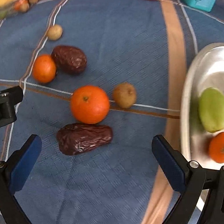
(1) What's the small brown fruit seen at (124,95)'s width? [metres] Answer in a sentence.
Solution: A gripper closing on the small brown fruit seen at (124,95) needs an opening of about 0.025 metres.
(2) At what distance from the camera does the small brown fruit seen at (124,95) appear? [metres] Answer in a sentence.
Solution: The estimated depth of the small brown fruit seen at (124,95) from the camera is 0.129 metres.
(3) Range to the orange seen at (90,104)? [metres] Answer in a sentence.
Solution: Measured from the camera, the orange seen at (90,104) is 0.123 metres away.
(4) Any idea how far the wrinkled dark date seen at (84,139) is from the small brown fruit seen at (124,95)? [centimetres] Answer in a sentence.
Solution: A straight line from the wrinkled dark date seen at (84,139) to the small brown fruit seen at (124,95) would be 5.6 centimetres long.
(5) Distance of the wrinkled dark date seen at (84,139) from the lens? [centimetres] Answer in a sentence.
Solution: From where the picture was taken, the wrinkled dark date seen at (84,139) is about 11.9 centimetres away.
